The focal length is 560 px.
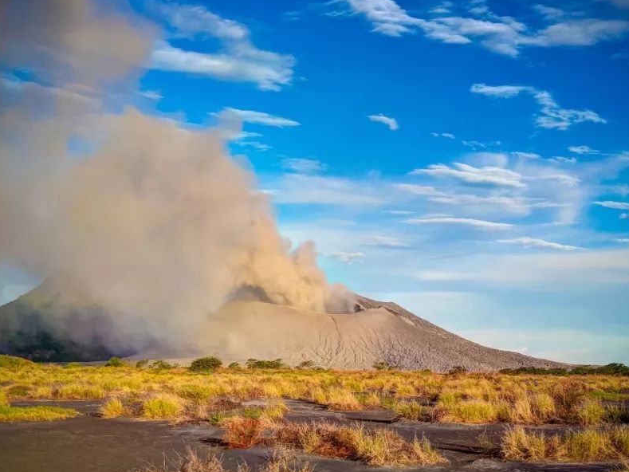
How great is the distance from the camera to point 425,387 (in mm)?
34468

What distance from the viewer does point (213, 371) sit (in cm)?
6040

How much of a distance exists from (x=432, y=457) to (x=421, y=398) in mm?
18598

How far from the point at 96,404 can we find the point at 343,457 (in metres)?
16.6

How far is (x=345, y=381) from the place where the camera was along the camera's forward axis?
39405 mm

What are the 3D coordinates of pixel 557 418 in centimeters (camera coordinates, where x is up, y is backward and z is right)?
(-620, -1850, 824)

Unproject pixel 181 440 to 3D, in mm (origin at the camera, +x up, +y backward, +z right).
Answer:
(-5534, -15121, -3572)

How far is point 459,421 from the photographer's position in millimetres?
18881

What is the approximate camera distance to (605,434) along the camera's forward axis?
13.0 m

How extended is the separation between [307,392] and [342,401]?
851cm

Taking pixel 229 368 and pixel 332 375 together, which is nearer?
pixel 332 375

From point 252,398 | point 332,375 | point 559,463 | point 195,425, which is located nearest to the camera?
point 559,463

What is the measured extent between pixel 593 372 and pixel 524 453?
6936cm

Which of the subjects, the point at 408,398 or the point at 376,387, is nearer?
the point at 408,398

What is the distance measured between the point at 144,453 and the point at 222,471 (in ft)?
19.0

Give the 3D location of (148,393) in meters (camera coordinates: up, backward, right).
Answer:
(-8.13, -28.92, -8.48)

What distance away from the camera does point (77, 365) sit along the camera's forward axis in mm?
74649

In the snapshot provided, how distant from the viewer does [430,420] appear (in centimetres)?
1945

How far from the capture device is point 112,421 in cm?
1930

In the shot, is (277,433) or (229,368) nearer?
(277,433)

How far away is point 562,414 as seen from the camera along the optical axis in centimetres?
1898

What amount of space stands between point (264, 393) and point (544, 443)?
21.0m

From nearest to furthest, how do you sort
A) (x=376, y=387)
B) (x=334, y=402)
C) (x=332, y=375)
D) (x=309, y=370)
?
(x=334, y=402)
(x=376, y=387)
(x=332, y=375)
(x=309, y=370)
